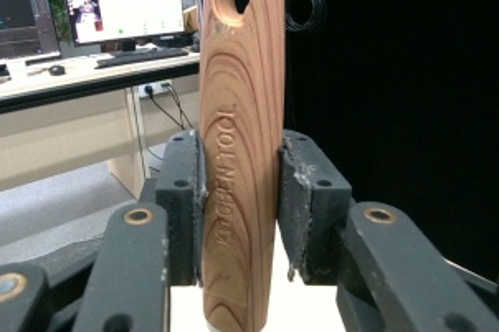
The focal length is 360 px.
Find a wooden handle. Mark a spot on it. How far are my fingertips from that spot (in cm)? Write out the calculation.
Where the fingertips would meet: pixel (238, 157), depth ≈ 11.4 cm
Wooden handle: pixel (240, 38), depth ≈ 8.8 cm
Forward = object depth − fingertip depth = 8.8 − 11.4 = -2.6 cm
Right of the fingertips ≈ -0.2 cm
Down from the fingertips ≈ -3.1 cm
Distance = √(forward² + right² + down²) = √((-2.6)² + (-0.2)² + (-3.1)²) = 4.1 cm
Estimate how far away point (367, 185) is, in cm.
138.9
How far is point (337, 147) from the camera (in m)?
1.461
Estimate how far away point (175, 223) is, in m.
0.079
